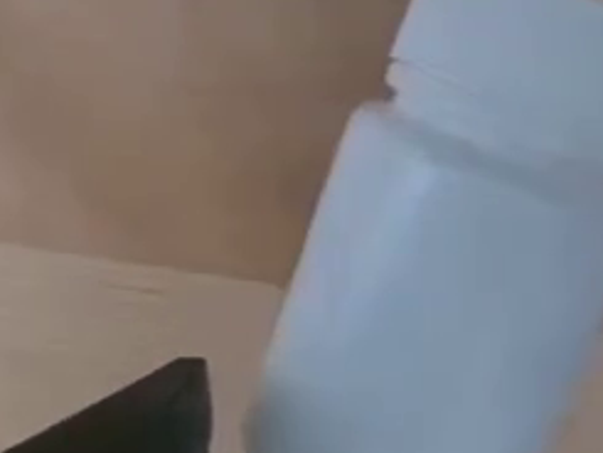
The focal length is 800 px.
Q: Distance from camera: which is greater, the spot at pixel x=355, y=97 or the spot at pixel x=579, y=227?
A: The spot at pixel x=355, y=97.
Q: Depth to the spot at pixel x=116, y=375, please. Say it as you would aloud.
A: Fourteen centimetres.
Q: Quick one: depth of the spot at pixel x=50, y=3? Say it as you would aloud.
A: Thirteen centimetres.
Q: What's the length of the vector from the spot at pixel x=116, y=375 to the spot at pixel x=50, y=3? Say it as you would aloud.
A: Six centimetres.
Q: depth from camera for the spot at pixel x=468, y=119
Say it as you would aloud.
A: Nine centimetres.
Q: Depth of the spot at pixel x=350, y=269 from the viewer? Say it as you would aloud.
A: Nine centimetres.
